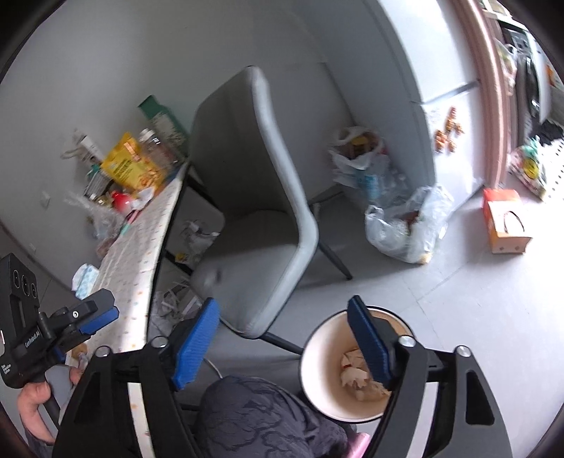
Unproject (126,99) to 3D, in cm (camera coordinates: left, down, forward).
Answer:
(74.6, -68.3, 66.3)

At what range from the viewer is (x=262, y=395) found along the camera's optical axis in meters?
0.31

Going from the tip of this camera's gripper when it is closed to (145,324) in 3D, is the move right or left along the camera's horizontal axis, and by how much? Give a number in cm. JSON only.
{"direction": "left", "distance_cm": 19.9}

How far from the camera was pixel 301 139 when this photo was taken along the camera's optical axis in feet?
3.30

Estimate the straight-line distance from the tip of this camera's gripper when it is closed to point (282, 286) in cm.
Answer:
42.5

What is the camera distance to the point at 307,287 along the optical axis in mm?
1008

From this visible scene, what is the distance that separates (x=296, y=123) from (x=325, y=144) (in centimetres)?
19.3

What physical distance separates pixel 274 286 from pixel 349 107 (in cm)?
93.3

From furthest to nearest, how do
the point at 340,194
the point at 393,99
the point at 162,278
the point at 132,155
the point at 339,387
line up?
the point at 162,278 → the point at 340,194 → the point at 132,155 → the point at 393,99 → the point at 339,387

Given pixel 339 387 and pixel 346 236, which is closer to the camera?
pixel 339 387

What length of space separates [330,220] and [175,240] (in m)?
0.96

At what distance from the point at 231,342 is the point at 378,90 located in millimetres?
1318

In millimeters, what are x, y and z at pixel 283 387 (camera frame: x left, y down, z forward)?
(-7, 607, 756)

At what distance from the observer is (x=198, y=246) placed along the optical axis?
49.72 inches

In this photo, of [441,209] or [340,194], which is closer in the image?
[441,209]

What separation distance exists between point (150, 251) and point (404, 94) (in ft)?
2.65

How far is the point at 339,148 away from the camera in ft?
3.02

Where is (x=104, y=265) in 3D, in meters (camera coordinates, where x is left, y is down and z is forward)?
(0.650, 0.086, 0.590)

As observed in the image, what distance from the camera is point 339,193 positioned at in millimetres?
1264

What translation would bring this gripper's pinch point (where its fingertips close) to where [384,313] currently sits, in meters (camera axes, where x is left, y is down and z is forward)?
(-0.200, 0.105, 0.248)

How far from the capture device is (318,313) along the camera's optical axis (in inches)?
35.35

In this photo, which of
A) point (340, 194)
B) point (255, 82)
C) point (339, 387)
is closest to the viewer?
point (255, 82)

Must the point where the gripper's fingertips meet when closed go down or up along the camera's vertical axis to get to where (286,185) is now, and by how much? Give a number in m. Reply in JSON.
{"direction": "up", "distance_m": 0.167}

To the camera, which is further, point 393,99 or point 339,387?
point 393,99

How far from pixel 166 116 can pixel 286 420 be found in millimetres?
1095

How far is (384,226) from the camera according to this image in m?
0.73

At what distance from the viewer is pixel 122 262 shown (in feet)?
1.39
